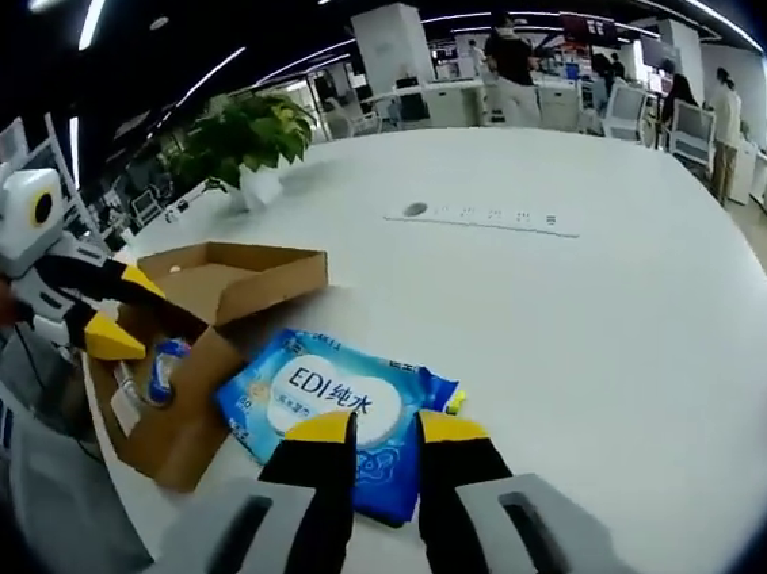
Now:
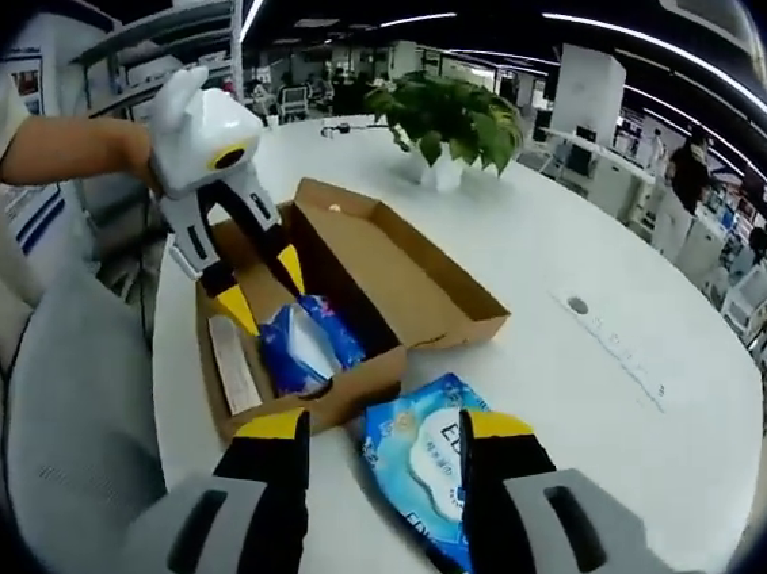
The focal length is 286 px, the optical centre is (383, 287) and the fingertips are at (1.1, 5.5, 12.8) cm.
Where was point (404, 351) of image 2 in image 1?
[214, 331]
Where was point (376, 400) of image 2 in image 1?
[218, 384]
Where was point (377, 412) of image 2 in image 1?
[225, 394]
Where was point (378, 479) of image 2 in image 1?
[254, 452]
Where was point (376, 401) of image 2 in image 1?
[219, 385]
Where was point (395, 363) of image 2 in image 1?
[216, 345]
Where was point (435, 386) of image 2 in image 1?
[273, 347]
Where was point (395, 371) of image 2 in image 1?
[225, 353]
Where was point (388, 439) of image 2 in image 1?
[251, 413]
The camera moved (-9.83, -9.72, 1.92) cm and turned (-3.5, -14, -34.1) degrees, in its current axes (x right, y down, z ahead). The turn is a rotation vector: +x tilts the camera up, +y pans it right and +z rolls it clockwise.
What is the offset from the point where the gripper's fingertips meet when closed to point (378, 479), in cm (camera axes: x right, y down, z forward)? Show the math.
Same point in image 1: (254, 452)
Lens distortion: too large to triangulate
Depth by eye: about 18.2 cm
Right of the camera: about -0.4 cm
Down from the camera: about 14.7 cm
Offset = (right, down, depth) - fingertips = (-0.4, 14.7, 18.2) - (1.1, 5.5, 12.8) = (-1.5, 9.2, 5.4) cm
Between the fingers? no
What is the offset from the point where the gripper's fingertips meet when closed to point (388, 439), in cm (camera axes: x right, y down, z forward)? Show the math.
Same point in image 1: (251, 413)
Lens distortion: too large to triangulate
Depth by eye: about 20.8 cm
Right of the camera: about 0.4 cm
Down from the camera: about 12.3 cm
Offset = (right, down, depth) - fingertips = (0.4, 12.3, 20.8) - (1.1, 5.5, 12.8) = (-0.7, 6.8, 8.0) cm
Between the fingers? no
